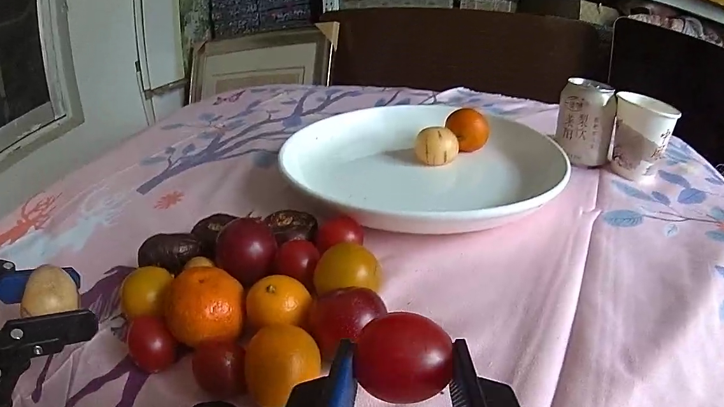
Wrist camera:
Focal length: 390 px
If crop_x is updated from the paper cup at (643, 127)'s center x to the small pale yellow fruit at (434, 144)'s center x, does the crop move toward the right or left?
left
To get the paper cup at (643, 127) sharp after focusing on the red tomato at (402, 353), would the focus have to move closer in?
no
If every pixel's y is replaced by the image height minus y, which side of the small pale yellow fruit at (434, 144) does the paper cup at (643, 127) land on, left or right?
right
